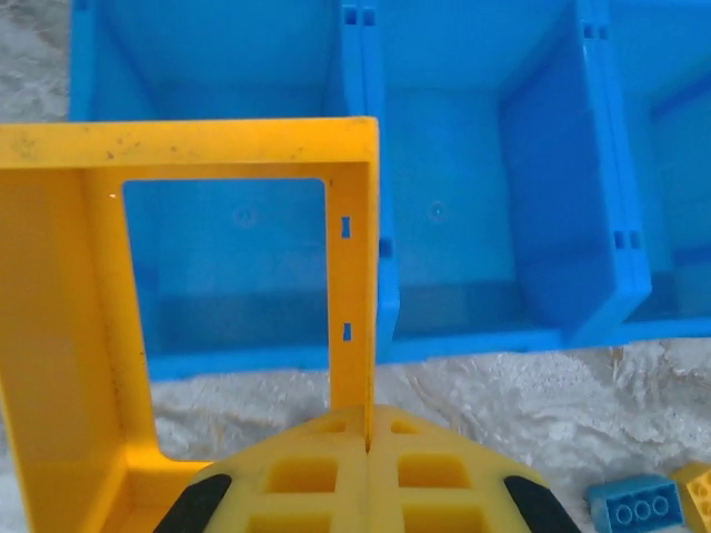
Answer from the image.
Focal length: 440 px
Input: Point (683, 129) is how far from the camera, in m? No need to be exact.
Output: 0.37 m
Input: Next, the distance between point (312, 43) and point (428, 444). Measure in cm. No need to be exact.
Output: 29 cm
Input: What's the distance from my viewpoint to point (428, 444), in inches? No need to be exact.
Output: 3 in
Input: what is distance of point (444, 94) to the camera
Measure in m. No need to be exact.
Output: 0.37 m
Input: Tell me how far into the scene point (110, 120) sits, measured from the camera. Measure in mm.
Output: 241 mm
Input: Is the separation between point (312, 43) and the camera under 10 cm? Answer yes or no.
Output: no
